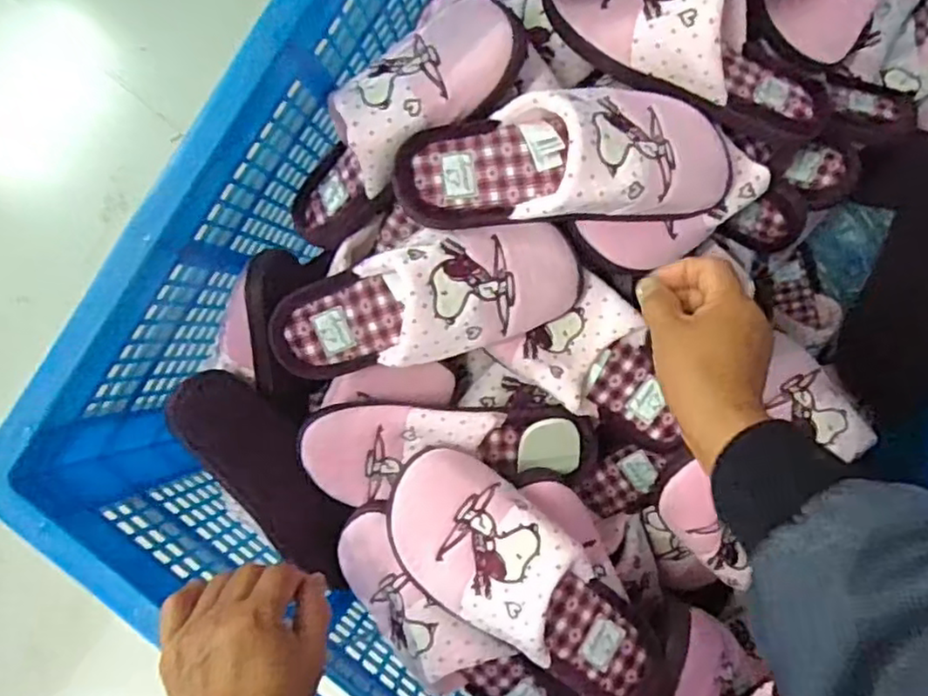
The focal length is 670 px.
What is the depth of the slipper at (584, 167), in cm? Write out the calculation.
Opposite edges: (395, 165), (728, 148)
Actual size across the view ≈ 24.1 cm
Apparent size = √((728 − 395)² + (165 − 148)²) = 333 px
Depth = focal length × actual size ÷ apparent size = 670 × 24.1 ÷ 333 = 48.5 cm
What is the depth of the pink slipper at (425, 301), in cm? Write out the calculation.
Opposite edges: (271, 348), (574, 251)
Actual size across the view ≈ 24.5 cm
Apparent size = √((574 − 271)² + (348 − 251)²) = 318 px
Depth = focal length × actual size ÷ apparent size = 670 × 24.5 ÷ 318 = 51.6 cm
